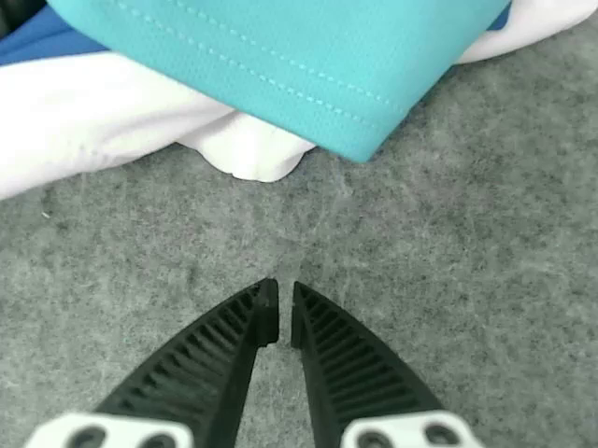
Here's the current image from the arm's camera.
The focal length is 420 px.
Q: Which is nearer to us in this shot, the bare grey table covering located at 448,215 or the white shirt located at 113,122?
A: the white shirt
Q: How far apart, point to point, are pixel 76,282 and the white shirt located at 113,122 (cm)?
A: about 6.7 cm
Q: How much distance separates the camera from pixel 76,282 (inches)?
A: about 5.6 in
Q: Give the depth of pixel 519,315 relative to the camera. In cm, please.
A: about 13.5 cm
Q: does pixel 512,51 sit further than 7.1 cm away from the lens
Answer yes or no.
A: yes
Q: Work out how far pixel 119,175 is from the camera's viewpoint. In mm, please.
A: about 144 mm
